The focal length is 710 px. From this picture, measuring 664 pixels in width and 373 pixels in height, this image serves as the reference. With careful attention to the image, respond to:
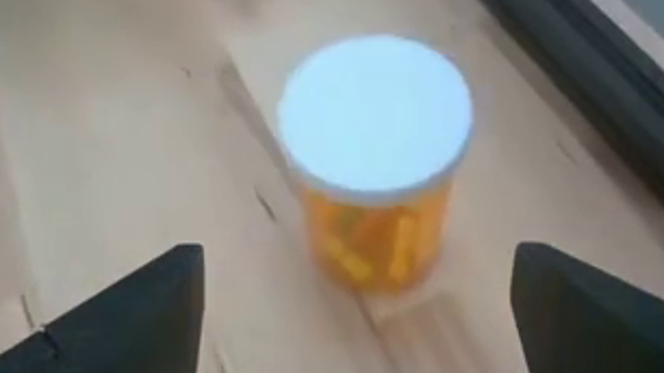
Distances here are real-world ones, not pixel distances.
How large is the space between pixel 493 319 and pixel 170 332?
0.448 feet

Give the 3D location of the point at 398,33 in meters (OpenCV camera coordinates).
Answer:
(0.025, -0.057, 0.263)

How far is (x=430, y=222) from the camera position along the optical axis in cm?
18.0

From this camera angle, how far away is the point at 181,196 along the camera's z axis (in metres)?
0.230

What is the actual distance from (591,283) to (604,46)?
0.165 metres

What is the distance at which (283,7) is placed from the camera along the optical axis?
27.3cm

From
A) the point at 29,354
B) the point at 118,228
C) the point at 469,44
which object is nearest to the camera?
the point at 29,354

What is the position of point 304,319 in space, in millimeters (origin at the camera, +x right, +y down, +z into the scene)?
(-8, 38, 206)

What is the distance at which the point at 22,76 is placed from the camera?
10.28 inches

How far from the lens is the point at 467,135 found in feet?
0.519

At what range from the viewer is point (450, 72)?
165 mm

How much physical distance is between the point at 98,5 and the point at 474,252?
0.178m

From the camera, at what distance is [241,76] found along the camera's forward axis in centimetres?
25.6

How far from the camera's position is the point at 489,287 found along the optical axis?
0.209m

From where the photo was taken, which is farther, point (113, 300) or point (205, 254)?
point (205, 254)

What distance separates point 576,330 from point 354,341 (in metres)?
0.119

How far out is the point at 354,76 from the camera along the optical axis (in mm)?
167

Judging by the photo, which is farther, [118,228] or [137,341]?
[118,228]

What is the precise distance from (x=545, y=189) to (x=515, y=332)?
0.161ft

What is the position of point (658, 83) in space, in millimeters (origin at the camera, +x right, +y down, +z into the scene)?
(101, -32, 222)

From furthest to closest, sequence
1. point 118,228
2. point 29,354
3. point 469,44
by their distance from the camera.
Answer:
1. point 469,44
2. point 118,228
3. point 29,354

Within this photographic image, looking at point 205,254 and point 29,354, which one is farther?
point 205,254

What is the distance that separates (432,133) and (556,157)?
89 mm
